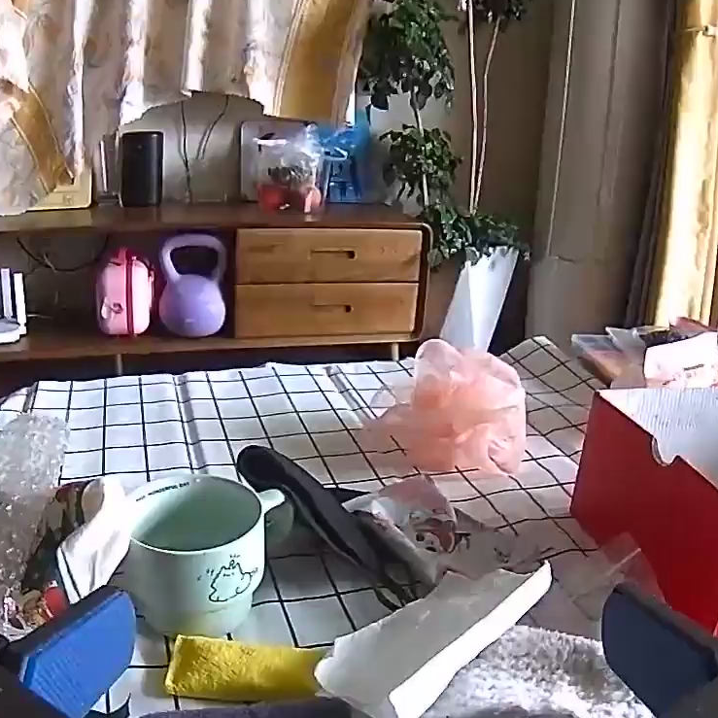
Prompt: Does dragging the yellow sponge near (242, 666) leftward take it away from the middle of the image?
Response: yes

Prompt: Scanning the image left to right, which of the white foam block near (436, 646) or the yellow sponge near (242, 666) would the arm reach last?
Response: the white foam block

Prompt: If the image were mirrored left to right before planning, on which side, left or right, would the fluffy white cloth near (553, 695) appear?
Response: left

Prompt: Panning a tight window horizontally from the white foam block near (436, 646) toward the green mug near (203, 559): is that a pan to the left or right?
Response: left

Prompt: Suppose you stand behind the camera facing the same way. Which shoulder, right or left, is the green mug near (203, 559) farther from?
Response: right

